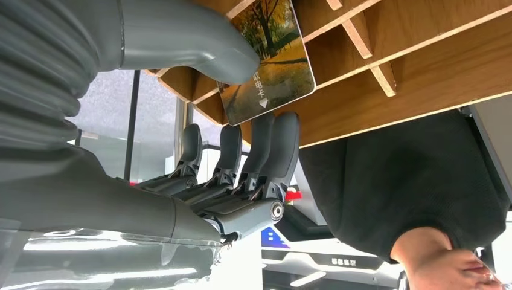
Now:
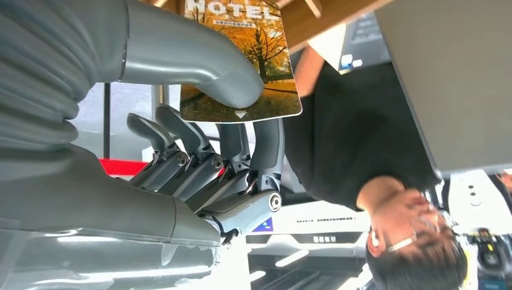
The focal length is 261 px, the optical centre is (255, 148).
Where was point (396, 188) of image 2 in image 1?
[441, 244]
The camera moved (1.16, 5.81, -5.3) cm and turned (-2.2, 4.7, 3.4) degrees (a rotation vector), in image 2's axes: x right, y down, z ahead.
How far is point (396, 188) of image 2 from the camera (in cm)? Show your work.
Match in image 1: (441, 244)
Lens distortion: small
With the camera's turn undone = (441, 244) rotated by (2.2, -4.7, -3.4) degrees = (413, 218)
Parallax in y = 218 - 188 = 30 px
Pixels from centre = 218 - 148 = 70 px
Depth = (focal length * move down - pixels from centre * move ahead) / parallax = (261 * 5.81 - 70 * (-5.3)) / 30 = (1516.41 - (-371)) / 30 = 1887.41 / 30 = 62.9 cm
